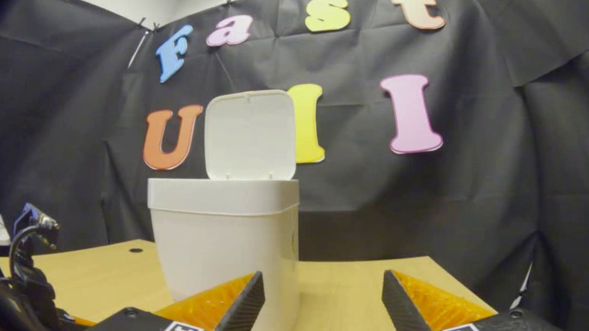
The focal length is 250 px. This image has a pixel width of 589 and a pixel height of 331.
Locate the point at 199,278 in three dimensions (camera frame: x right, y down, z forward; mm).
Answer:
(-134, 169, 283)

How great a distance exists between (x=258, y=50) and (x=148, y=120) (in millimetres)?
631

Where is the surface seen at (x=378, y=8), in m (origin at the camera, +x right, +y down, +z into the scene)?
(0.328, -0.774, 0.809)

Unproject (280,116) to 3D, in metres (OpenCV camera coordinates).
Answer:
(-0.029, -0.109, 0.477)

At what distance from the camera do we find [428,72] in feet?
2.28

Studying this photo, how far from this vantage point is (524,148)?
0.55 metres

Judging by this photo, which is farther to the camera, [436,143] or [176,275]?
[436,143]

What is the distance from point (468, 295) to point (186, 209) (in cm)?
55.0

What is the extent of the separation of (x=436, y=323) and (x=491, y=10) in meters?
1.19

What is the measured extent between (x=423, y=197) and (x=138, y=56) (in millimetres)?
1689

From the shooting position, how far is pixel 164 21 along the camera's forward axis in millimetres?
1251

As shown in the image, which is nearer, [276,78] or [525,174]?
[525,174]

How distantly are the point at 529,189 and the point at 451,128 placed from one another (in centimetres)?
38.3

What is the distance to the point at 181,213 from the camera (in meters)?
0.29

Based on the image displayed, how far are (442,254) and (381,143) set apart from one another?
1.519 ft

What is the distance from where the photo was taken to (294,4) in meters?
0.93

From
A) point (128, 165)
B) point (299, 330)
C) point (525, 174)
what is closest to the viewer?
point (299, 330)

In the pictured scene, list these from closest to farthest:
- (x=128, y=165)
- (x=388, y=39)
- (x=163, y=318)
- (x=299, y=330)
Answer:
1. (x=163, y=318)
2. (x=299, y=330)
3. (x=388, y=39)
4. (x=128, y=165)

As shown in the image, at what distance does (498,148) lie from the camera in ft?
1.95

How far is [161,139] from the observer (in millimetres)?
989

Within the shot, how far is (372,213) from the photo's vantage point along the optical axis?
2.363 ft

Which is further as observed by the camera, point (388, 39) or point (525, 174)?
point (388, 39)

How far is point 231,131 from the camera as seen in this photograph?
0.50 m
